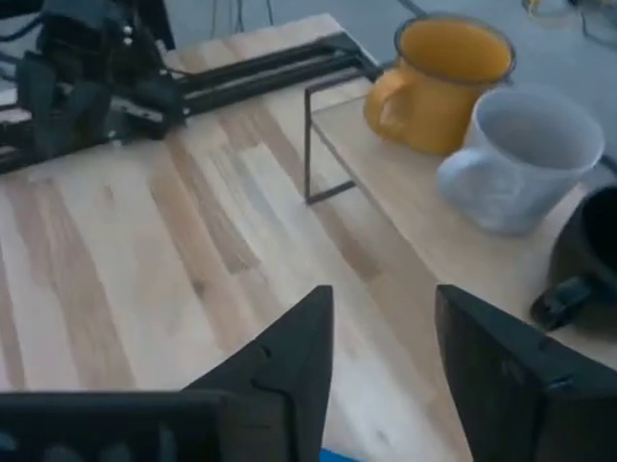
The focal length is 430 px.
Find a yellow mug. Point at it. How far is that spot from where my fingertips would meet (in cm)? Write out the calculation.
Where the fingertips would meet: at (383, 297), depth ~ 10.9 cm
Yellow mug: at (454, 52), depth ~ 42.2 cm
Forward = object depth - fingertip depth = 42.2 - 10.9 = 31.3 cm
Right of the fingertips ~ 10.1 cm
Down from the fingertips ~ -18.9 cm
Straight-line distance = sqrt(forward**2 + right**2 + down**2) = sqrt(31.3**2 + 10.1**2 + (-18.9)**2) = 37.9 cm
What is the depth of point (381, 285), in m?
0.514
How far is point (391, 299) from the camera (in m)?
0.503
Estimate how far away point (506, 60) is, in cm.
38.4
